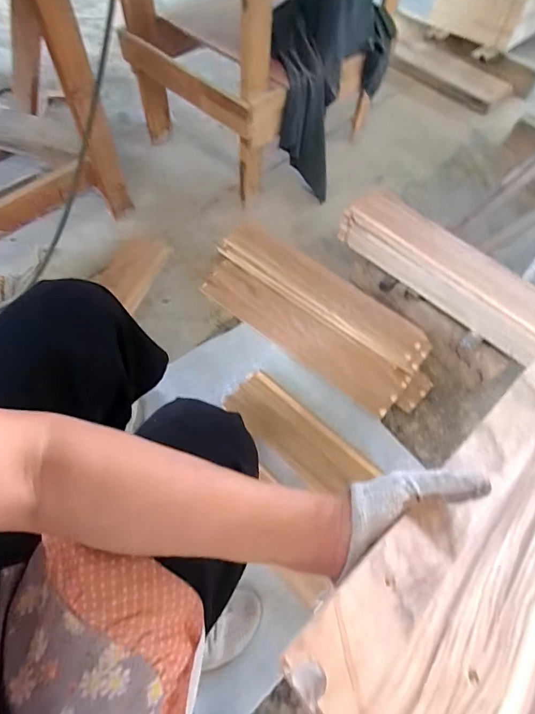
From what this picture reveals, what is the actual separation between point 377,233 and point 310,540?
710mm

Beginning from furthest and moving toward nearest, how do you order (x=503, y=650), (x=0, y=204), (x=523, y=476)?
(x=0, y=204) → (x=523, y=476) → (x=503, y=650)

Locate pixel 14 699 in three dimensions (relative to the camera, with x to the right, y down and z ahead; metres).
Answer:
(-0.174, 0.236, 0.273)

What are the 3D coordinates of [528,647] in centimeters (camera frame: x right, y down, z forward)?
(16.6, 18.5, 24.6)

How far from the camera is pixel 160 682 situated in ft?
0.996

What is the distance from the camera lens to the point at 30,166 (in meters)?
1.090

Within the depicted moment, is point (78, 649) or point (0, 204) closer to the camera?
point (78, 649)

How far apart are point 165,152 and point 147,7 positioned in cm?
35.0

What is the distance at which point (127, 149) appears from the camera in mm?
1297

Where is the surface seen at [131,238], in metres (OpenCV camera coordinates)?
(-0.374, -0.328, 1.111)

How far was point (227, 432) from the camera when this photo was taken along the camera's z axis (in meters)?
0.398

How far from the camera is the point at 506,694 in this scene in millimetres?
223

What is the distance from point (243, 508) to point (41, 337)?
35.8 centimetres

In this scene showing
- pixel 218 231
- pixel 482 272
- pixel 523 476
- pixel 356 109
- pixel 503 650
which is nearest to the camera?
pixel 503 650

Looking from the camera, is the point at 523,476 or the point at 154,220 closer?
the point at 523,476

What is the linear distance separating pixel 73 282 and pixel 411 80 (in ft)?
5.036

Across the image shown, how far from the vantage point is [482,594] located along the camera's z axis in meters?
0.262

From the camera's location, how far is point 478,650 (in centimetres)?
23.6

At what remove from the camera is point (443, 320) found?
897 mm

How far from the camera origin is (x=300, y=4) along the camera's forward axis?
0.991 m

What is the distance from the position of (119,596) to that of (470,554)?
10.03 inches

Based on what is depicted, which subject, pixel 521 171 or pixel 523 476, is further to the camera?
pixel 521 171

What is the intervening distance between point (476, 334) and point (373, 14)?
0.893 m
